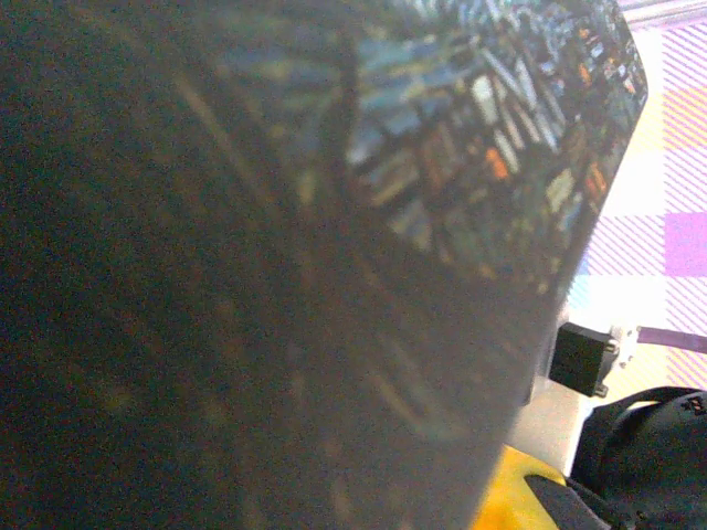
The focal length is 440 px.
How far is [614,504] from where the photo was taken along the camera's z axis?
0.197m

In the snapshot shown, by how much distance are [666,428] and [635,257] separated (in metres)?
0.484

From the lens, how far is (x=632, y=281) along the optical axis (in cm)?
59.6

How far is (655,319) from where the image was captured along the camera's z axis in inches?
22.78

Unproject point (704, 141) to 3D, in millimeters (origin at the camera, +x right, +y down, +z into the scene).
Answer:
(481, -168, 578)

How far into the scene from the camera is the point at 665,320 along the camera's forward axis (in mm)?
573

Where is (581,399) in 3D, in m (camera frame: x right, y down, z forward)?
(0.087, 0.049, 0.160)

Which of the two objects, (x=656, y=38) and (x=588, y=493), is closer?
(x=588, y=493)

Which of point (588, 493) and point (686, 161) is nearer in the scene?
point (588, 493)

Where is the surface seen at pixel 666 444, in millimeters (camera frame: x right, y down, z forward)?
(143, 80, 193)

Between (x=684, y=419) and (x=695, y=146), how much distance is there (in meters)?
0.554

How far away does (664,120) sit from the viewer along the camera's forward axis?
600 mm

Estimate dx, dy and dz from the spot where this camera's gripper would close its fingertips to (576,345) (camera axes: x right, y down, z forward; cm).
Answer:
(8.0, -0.8, 5.9)

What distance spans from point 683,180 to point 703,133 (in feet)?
0.221

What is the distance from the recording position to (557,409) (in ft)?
0.533

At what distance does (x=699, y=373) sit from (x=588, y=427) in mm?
475

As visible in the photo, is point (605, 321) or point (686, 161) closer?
point (605, 321)

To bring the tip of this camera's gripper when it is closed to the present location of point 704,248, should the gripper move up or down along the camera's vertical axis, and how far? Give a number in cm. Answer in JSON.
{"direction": "up", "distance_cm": 5.8}

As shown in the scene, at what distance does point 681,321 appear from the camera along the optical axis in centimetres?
56.6

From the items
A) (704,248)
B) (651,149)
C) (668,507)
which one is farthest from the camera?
(651,149)

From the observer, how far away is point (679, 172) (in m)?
0.586

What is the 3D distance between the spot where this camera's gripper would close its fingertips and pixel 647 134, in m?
0.704

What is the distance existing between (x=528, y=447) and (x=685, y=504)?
8.0 cm

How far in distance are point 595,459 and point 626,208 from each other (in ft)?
1.711

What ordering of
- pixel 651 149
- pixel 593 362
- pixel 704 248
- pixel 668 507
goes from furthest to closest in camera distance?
pixel 651 149, pixel 704 248, pixel 668 507, pixel 593 362

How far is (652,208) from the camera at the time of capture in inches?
23.44
